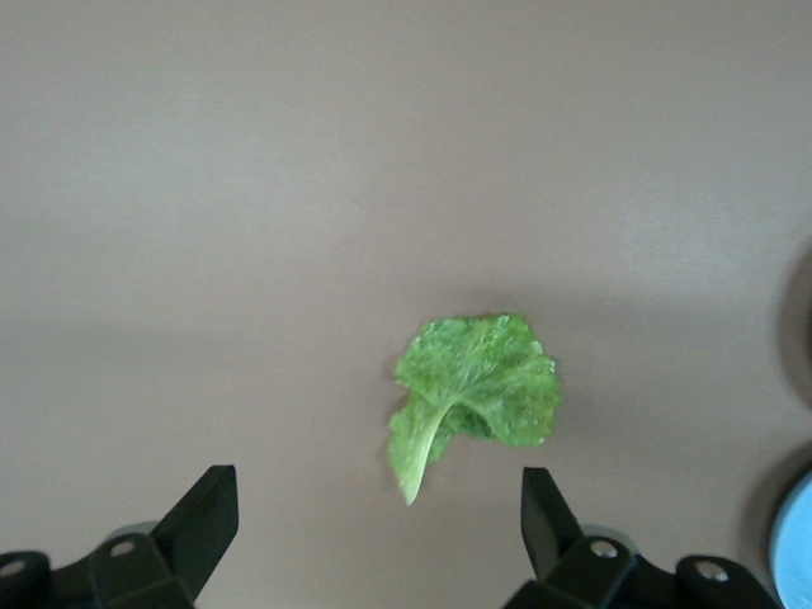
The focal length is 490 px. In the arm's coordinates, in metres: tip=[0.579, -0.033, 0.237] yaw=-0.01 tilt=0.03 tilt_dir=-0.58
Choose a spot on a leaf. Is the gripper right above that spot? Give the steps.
Leaf: at (477, 374)
Where the gripper would land: (389, 353)
Error right in the picture ≈ 0.070 m
Error up in the picture ≈ -0.016 m
Picture right, in the arm's axes = (cos(yaw), sin(yaw)) = (cos(-0.01), sin(-0.01)) = (1.000, -0.010)
Picture up, in the arm's axes = (-sin(yaw), cos(yaw)) = (0.010, 1.000)
Move = error right * picture right + error up * picture up = 0.070 * (1.000, -0.010) + (-0.016) * (0.010, 1.000) = (0.070, -0.017) m
Target = tip + move = (0.579, -0.033) + (0.070, -0.017) = (0.649, -0.050) m
Length of the move = sqrt(0.070^2 + (-0.017)^2) = 0.072 m
Lined up (within 0.02 m)? 0.072 >= 0.02, so no
